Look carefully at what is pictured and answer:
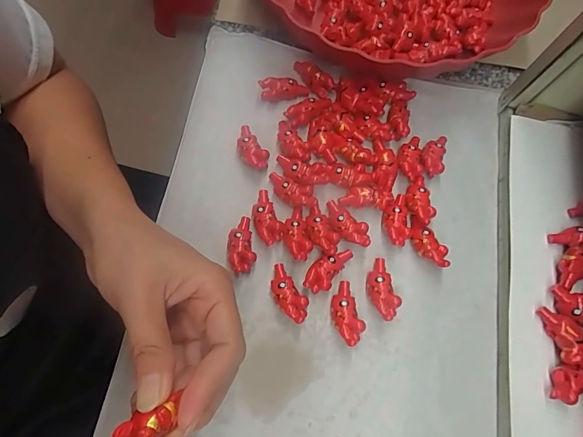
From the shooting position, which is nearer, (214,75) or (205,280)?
(205,280)

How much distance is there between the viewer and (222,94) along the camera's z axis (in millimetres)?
314

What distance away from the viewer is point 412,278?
0.914 ft

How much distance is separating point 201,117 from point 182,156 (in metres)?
0.038

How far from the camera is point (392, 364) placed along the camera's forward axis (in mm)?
258

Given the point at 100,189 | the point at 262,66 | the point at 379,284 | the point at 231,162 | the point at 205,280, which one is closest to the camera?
the point at 205,280

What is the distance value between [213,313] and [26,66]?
22.7cm

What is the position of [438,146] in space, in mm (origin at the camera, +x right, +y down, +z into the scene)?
(112, -55, 301)

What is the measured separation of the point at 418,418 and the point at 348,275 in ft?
0.324

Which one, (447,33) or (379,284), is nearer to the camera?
(379,284)

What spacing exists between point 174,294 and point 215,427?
0.103 m

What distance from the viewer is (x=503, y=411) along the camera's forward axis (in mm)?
248

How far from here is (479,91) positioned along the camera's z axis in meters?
0.332

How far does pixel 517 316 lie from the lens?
0.863ft

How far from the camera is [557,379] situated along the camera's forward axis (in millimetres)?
243

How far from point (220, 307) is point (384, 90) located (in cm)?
22.3

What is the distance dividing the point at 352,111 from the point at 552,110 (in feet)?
0.492

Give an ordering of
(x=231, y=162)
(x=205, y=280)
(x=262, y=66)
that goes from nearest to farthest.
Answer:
(x=205, y=280)
(x=231, y=162)
(x=262, y=66)

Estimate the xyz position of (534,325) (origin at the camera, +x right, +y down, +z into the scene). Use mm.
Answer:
(156, 69, 258)

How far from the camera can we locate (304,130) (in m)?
0.308

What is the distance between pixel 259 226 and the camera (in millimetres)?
268

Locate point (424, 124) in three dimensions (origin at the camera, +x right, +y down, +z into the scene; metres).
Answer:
(0.109, -0.077, 0.322)

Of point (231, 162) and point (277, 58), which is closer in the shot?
point (231, 162)
